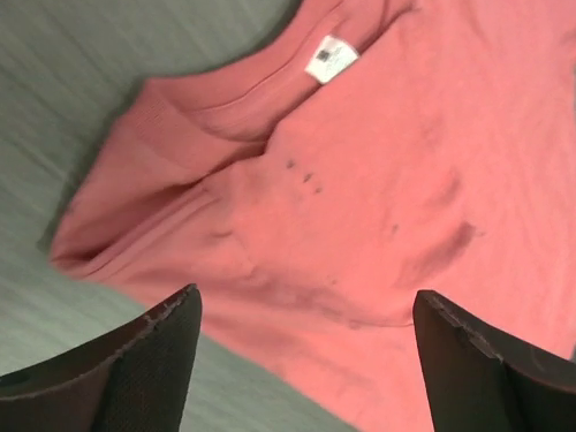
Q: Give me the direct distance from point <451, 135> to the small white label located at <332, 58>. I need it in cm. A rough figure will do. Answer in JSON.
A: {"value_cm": 12}
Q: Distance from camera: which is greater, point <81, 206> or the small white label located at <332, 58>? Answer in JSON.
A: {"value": "small white label located at <332, 58>"}
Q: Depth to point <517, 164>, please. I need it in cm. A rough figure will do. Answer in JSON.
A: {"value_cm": 39}
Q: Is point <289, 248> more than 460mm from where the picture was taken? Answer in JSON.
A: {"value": false}
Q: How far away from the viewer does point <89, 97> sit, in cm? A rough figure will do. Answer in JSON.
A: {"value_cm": 19}
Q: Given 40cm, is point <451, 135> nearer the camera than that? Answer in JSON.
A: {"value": true}
